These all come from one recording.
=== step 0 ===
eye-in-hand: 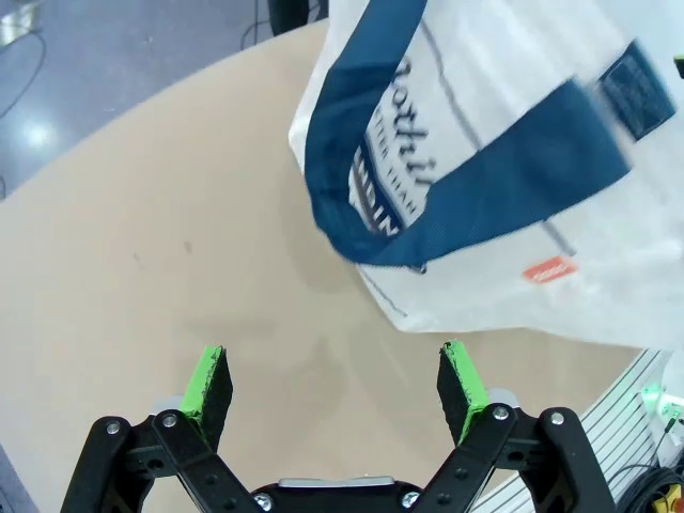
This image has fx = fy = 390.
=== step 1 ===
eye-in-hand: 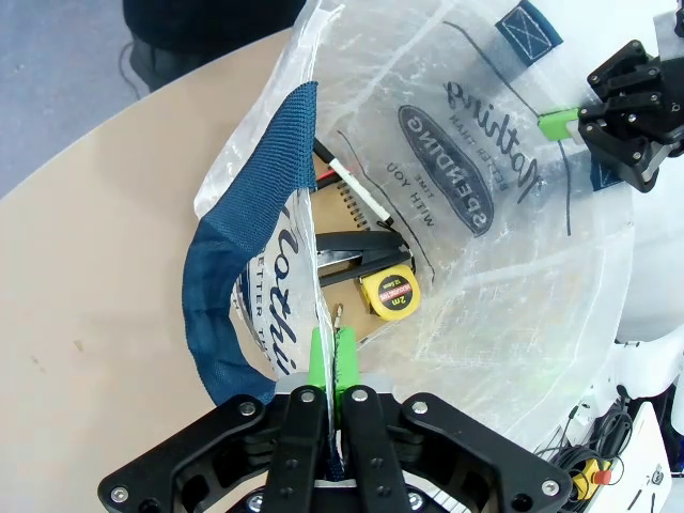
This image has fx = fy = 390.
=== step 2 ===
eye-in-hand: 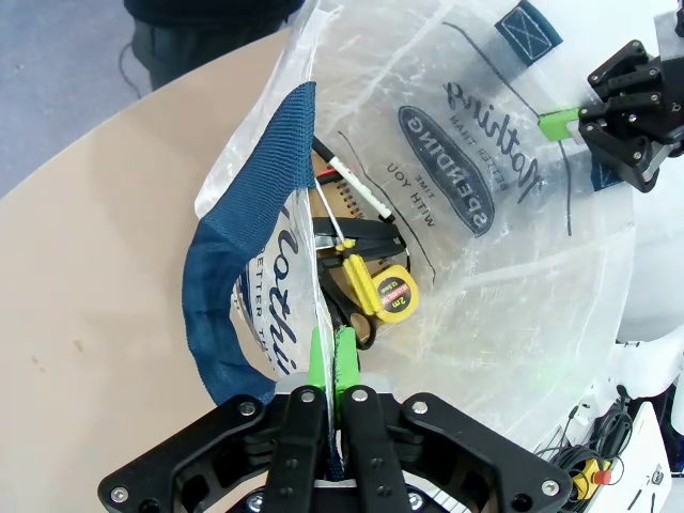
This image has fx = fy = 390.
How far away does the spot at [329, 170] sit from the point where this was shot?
38.1 cm

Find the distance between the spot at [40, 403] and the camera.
29.0 cm

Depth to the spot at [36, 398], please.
29.0 cm

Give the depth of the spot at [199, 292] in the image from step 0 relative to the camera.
37.9 cm

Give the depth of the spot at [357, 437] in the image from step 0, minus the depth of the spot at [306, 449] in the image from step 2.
27.9 cm

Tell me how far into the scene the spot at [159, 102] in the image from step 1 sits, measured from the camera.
42.6 cm

